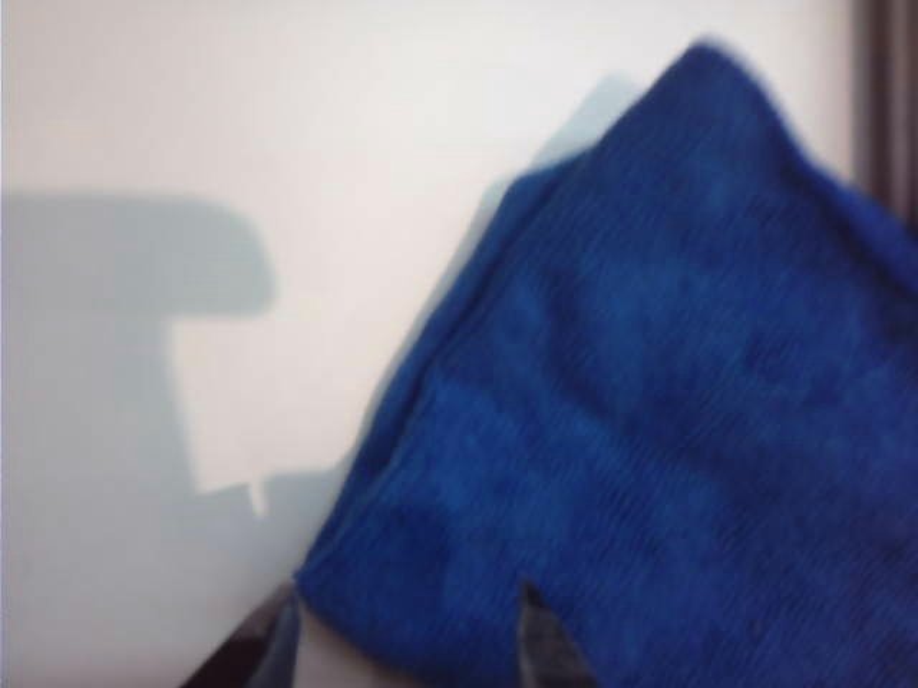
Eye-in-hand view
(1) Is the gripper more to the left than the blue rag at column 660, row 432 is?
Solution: Yes
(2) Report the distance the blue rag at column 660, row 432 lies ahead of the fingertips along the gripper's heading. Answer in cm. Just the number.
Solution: 5.9
